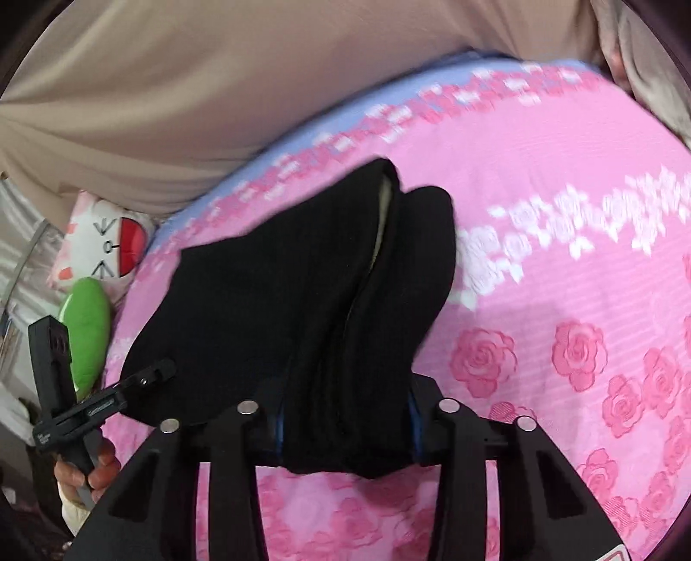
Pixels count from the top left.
Question: For this image, determine the depth of the point located at (276, 302). In inches, please. Answer in a sentence.
Answer: The camera is separated from the point located at (276, 302) by 7.9in.

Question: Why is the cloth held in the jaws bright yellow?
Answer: It isn't yellow; it's black.

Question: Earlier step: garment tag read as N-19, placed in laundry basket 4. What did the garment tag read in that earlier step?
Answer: N-19

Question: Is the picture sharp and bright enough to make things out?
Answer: Yes, it's evenly lit and mostly clear, though a bit soft and dark at the corners.

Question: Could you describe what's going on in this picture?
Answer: A black gripper is holding a bunched-up piece of black fabric over a pink bed cover with a rose pattern, with cushions and beige fabric in the background.

